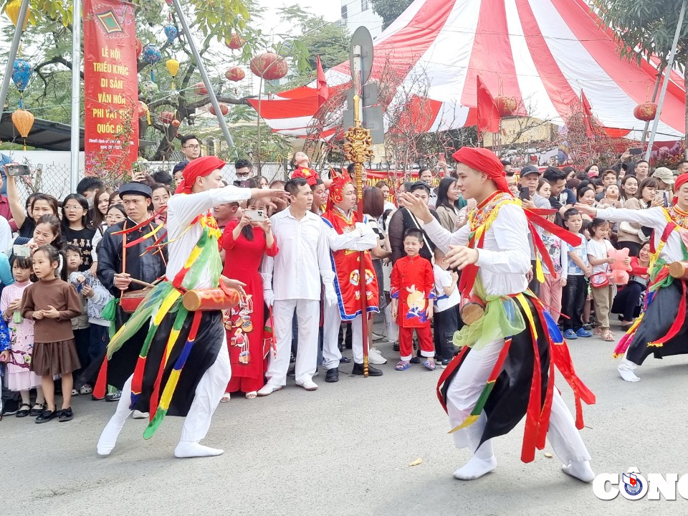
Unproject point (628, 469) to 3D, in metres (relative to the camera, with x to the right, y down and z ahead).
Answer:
(1.59, 1.18, 3.79)

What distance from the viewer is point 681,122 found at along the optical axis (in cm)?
1631

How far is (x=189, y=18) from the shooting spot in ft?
48.2

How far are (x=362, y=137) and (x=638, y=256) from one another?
373 centimetres

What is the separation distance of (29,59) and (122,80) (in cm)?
1017

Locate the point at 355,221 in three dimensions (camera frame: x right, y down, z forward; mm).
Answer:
(106, -340, 6485)

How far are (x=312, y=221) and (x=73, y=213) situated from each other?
6.59 feet

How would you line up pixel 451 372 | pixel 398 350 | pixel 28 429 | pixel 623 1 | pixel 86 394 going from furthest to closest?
pixel 623 1
pixel 398 350
pixel 86 394
pixel 28 429
pixel 451 372

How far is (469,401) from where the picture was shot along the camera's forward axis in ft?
12.0

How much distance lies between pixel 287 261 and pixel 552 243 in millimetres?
3213

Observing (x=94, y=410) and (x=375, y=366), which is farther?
(x=375, y=366)

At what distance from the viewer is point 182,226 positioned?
14.1 ft

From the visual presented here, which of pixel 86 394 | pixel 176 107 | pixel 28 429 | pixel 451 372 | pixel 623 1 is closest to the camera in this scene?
pixel 451 372

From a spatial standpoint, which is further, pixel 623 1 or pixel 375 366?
pixel 623 1

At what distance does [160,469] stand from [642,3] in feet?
47.4

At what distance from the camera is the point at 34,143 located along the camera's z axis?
16.1 m

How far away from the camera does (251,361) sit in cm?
576

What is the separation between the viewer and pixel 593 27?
16.8 metres

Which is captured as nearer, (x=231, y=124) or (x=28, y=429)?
(x=28, y=429)

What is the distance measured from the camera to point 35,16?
9846 mm

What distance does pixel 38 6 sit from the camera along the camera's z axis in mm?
9264

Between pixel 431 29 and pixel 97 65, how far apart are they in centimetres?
1003

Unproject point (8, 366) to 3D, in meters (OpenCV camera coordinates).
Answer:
(-2.55, 0.83, 5.36)
